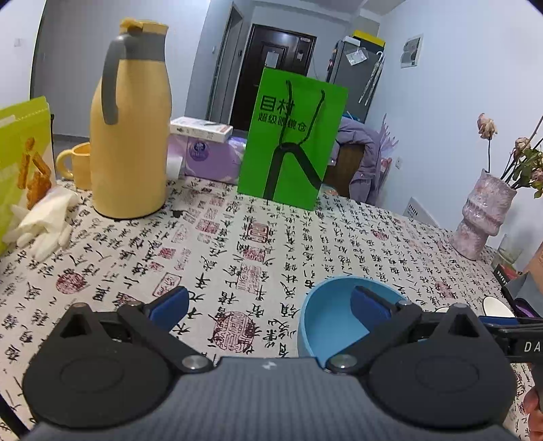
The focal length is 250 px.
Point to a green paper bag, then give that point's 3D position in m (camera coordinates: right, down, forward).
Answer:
(291, 142), at (0.044, -0.173, 0.505)

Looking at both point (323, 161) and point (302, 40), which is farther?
point (302, 40)

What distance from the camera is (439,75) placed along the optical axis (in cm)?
129.3

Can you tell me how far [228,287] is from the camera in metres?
0.32

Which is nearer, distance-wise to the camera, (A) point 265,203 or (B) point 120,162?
(B) point 120,162

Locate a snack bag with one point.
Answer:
(23, 152)

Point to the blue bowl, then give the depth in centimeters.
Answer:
[333,322], 27.5 centimeters

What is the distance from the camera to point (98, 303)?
23.8 cm

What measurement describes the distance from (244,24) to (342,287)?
4775 mm

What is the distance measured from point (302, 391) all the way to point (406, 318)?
0.05 m

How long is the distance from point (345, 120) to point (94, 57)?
3145 millimetres

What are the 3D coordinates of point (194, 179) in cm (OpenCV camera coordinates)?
(-17.8, -11.1, 57.5)

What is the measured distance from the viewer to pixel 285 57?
399.1 cm

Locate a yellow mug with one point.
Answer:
[76, 166]

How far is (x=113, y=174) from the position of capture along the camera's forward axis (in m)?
0.34

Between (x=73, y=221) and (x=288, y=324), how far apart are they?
38.3 cm

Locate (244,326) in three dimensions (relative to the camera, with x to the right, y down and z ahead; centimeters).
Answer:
(-2.9, 11.5, 27.4)

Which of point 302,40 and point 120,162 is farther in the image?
point 302,40

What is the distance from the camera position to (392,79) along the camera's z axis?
2128 mm

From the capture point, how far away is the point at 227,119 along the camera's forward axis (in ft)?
14.54

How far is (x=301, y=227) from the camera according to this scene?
50.2 centimetres

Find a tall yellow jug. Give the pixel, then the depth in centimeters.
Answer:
(129, 136), 31.7 centimeters
